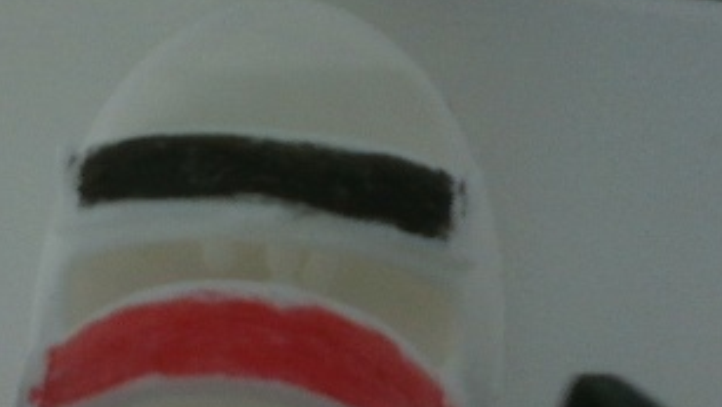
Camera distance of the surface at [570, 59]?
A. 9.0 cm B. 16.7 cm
B
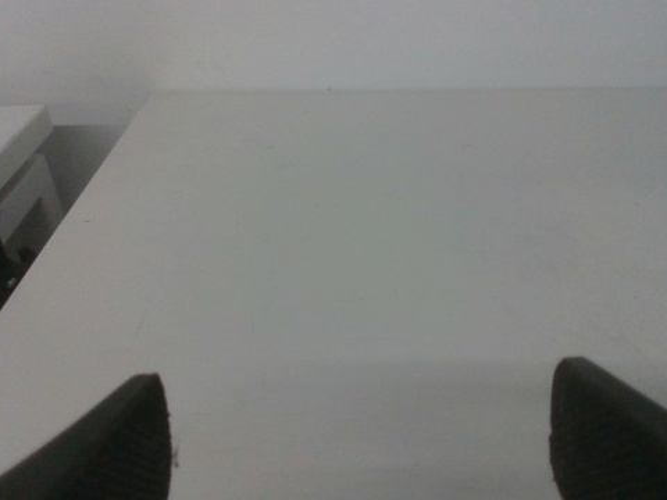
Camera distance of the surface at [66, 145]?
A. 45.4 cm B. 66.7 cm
B
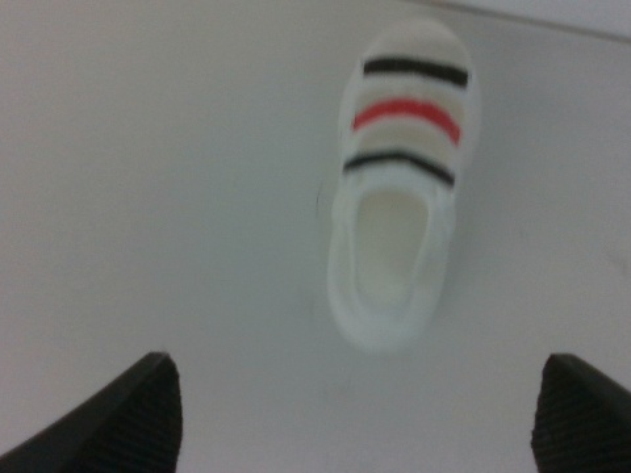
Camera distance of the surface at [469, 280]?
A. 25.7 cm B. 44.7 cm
A
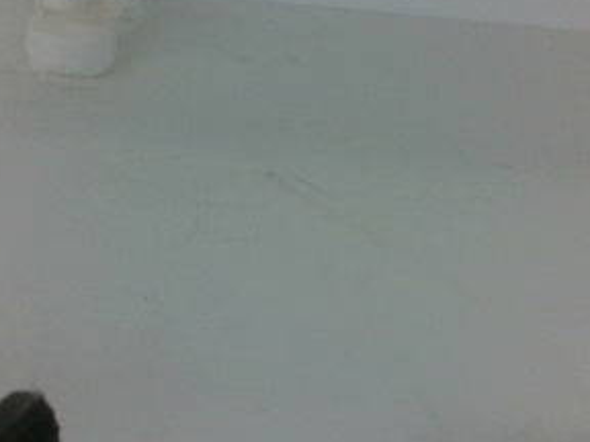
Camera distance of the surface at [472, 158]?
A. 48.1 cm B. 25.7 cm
A
